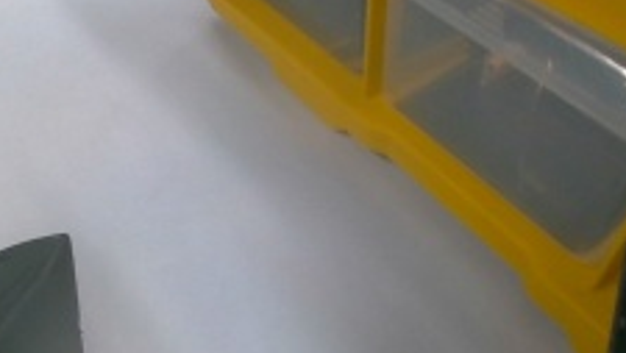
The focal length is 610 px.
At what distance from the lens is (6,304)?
0.235 feet

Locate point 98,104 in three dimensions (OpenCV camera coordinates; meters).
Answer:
(-0.111, -0.037, 0.311)

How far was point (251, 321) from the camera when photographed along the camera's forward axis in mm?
227

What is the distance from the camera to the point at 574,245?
0.21 meters

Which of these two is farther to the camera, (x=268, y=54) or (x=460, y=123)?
(x=268, y=54)

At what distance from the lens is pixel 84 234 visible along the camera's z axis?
0.26 meters

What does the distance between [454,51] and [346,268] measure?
9.2 cm

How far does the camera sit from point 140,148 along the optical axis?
11.40 inches

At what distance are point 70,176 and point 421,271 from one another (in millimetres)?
165

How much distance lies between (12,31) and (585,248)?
0.33m

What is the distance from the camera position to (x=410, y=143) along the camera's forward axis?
25.6 centimetres

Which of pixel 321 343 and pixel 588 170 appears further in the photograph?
pixel 321 343

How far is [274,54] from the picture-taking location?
0.31m

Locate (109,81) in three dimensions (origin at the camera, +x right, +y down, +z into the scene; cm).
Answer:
(-10.9, -5.0, 32.4)

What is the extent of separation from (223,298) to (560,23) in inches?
5.89

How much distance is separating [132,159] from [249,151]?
5.5cm

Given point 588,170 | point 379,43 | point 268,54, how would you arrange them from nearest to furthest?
point 588,170 → point 379,43 → point 268,54

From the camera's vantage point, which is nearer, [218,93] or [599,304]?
[599,304]

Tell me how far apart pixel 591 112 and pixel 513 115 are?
0.151ft

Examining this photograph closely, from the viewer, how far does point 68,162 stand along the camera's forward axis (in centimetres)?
28.5

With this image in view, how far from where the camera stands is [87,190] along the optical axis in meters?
0.27

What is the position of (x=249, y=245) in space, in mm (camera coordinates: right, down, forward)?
(-27, 29, 250)

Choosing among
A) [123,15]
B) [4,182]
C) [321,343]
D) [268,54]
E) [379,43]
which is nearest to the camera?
[321,343]
